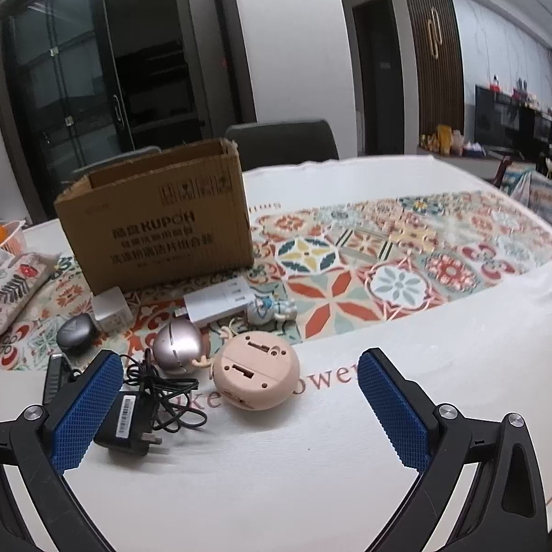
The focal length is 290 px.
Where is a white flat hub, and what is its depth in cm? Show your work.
Pixel: (219, 305)
Edge pixels: (187, 313), (251, 290)
Apparent span = sqrt((251 - 187)^2 + (313 - 290)^2) = 68 px
True span ≈ 7.5 cm
Distance = focal length * true span / apparent span = 290 * 7.5 / 68 = 32.0 cm
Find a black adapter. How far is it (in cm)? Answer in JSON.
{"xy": [126, 423], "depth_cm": 18.3}
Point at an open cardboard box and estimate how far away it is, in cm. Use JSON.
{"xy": [161, 224], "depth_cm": 32.2}
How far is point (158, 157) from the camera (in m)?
0.41
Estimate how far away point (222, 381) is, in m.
0.21
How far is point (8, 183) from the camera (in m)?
1.38
